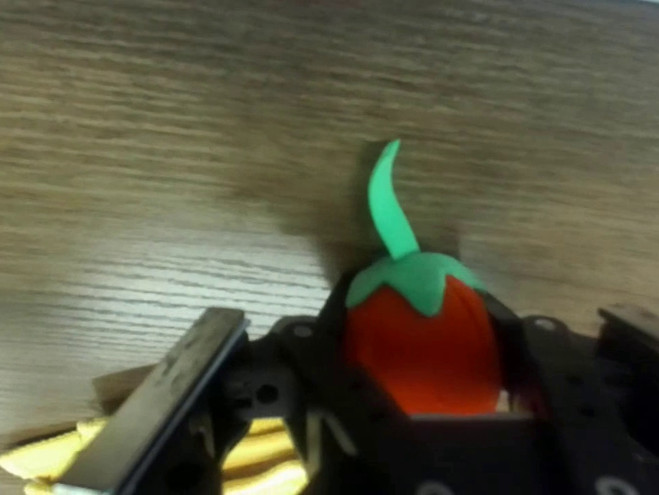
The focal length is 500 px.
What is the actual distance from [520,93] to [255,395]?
3.99 inches

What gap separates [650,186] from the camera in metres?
0.152

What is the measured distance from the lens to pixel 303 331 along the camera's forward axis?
0.411 ft

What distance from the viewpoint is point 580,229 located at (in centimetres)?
15.9

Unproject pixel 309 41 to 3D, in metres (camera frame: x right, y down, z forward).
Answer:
(-0.005, -0.050, 0.122)

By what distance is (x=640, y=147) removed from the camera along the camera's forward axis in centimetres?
14.4

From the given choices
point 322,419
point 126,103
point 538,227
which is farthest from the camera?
point 538,227

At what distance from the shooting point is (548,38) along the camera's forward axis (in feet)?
0.412

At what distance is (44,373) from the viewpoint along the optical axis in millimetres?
179

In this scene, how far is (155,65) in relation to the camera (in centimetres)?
12.2

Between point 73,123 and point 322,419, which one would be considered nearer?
point 322,419

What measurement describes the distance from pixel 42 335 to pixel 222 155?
92 millimetres

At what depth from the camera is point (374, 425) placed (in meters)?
0.084

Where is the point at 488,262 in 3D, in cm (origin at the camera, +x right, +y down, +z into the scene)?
(5.2, 0.5, 16.4)

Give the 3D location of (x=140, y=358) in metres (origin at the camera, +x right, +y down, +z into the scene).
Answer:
(-0.067, 0.040, 0.179)

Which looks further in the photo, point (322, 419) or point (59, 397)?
point (59, 397)

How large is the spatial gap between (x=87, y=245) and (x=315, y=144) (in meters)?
0.074

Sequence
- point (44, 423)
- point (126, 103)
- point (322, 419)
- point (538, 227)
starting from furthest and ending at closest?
point (44, 423) > point (538, 227) > point (126, 103) > point (322, 419)

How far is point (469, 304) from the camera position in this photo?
133 mm

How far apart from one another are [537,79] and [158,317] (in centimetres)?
13.5

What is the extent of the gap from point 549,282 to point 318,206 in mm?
85

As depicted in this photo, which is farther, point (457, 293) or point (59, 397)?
point (59, 397)
